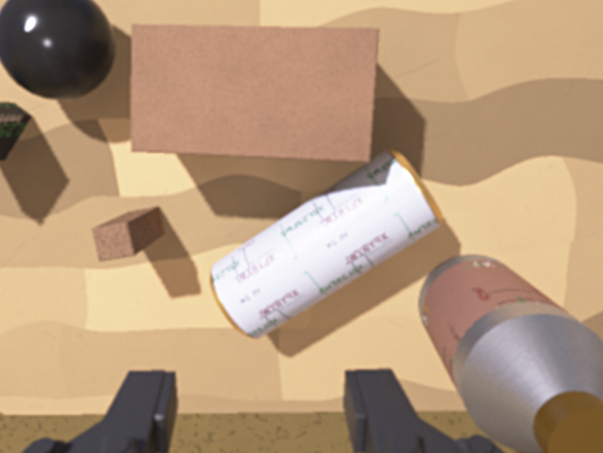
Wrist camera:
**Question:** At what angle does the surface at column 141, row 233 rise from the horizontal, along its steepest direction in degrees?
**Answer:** 90

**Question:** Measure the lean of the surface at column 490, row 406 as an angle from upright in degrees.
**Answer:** 34

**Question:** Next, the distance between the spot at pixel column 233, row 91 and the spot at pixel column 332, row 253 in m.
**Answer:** 0.10

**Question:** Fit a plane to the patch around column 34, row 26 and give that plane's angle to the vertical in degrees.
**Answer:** 80

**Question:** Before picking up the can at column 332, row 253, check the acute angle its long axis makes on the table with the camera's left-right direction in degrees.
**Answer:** 34

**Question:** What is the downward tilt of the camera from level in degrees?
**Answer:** 78

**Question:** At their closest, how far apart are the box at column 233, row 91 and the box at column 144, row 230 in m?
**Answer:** 0.04

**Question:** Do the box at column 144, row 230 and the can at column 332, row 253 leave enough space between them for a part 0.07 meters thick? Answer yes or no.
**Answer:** no

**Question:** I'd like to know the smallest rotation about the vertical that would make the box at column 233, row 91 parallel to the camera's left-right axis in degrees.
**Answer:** 3

